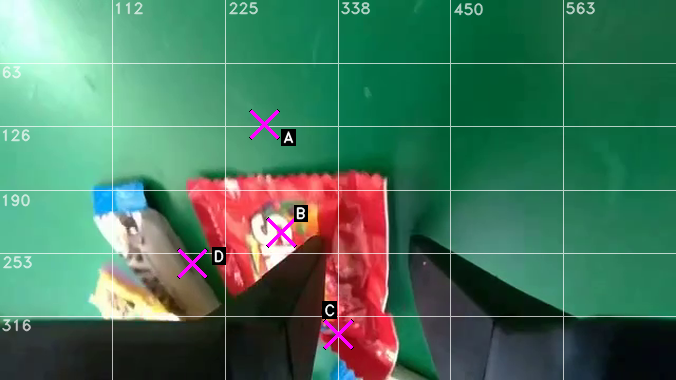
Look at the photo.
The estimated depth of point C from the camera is 12 cm.
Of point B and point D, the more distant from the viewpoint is point D.
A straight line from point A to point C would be 8 cm long.
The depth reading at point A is 10 cm.
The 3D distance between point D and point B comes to 6 cm.
